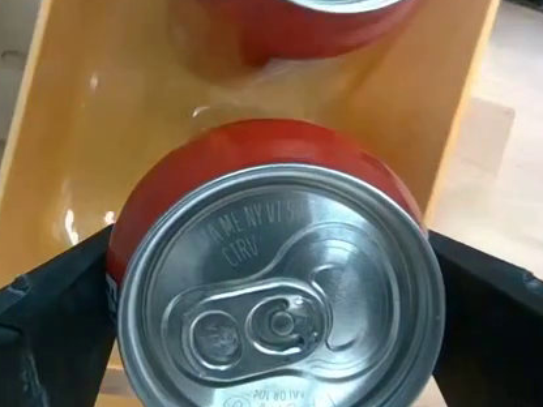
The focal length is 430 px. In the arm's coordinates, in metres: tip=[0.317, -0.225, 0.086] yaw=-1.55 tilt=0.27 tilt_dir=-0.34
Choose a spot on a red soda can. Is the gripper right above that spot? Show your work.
Red soda can: pixel (270, 292)
Spot straight below the gripper: (269, 245)
Offset right in the picture: about -0.007 m
Offset up in the picture: about 0.002 m
Picture right, in the arm's axes = (cos(yaw), sin(yaw)) = (cos(-1.55), sin(-1.55)) = (0.021, -1.000)
Picture up, in the arm's axes = (-sin(yaw), cos(yaw)) = (1.000, 0.021)
Move = offset right * picture right + offset up * picture up = -0.007 * (0.021, -1.000) + 0.002 * (1.000, 0.021) = (0.002, 0.007) m
Goal = tip + move = (0.317, -0.225) + (0.002, 0.007) = (0.319, -0.218) m
Distance to move = sqrt(0.002^2 + 0.007^2) = 0.007 m
Lined up (within 0.02 m)? 0.007 < 0.02, so yes
